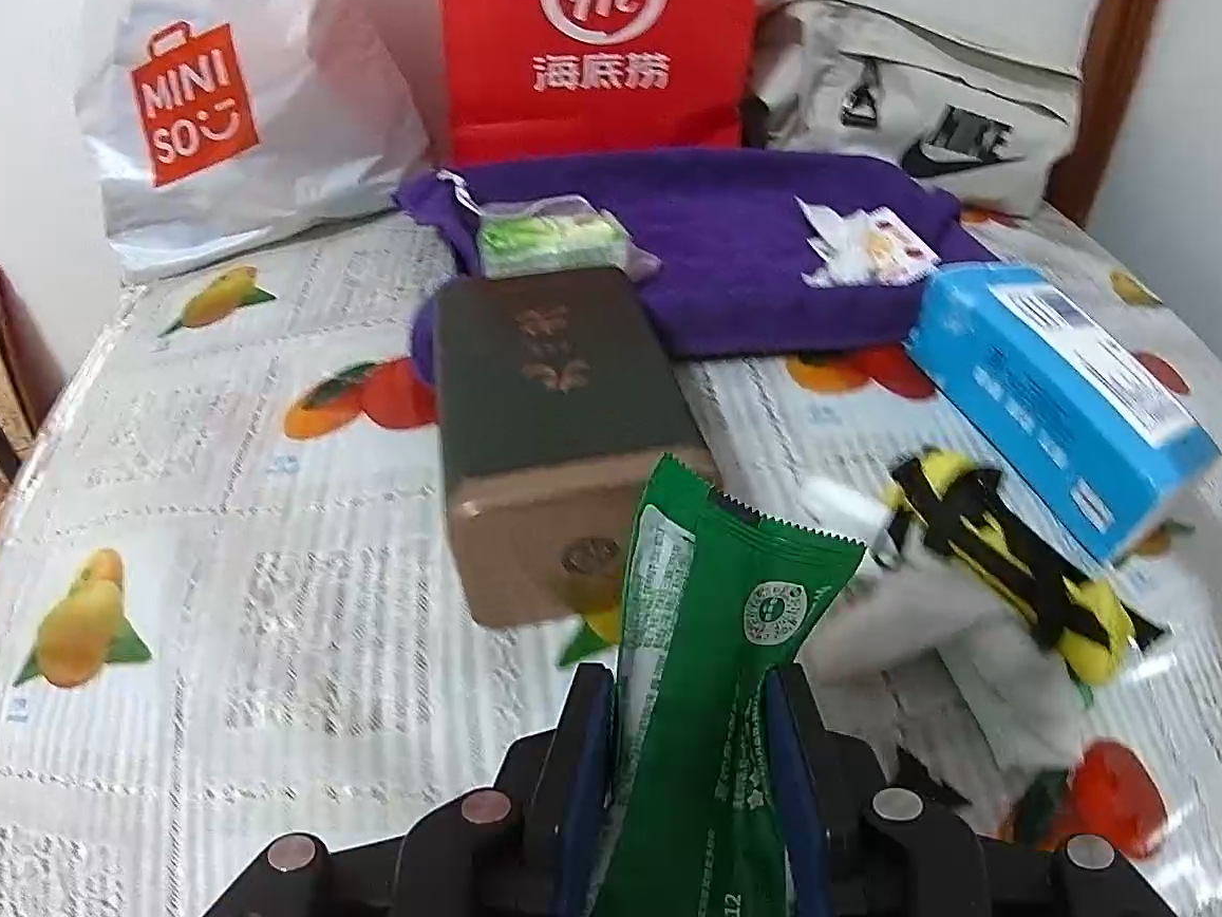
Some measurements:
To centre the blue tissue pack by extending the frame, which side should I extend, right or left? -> right
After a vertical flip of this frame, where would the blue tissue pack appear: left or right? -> right
